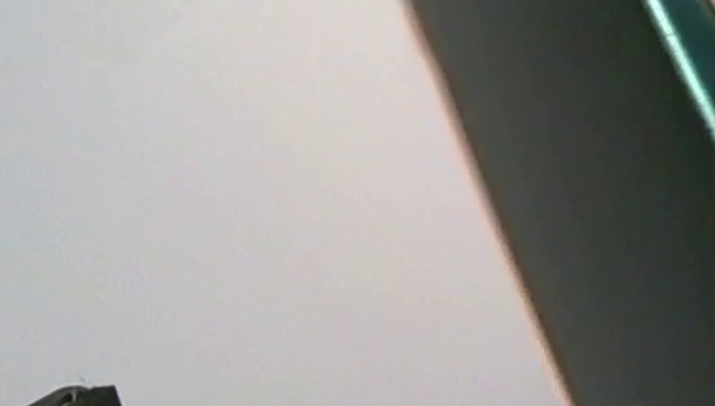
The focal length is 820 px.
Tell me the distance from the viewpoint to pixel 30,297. 18.7in.
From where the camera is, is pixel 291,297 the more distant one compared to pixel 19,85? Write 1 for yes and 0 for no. 0
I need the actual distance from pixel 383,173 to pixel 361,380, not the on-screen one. 3.8in.
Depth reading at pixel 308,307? 16.0in.
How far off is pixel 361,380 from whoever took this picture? 15.5in.
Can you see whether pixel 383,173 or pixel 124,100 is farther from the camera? Pixel 124,100.
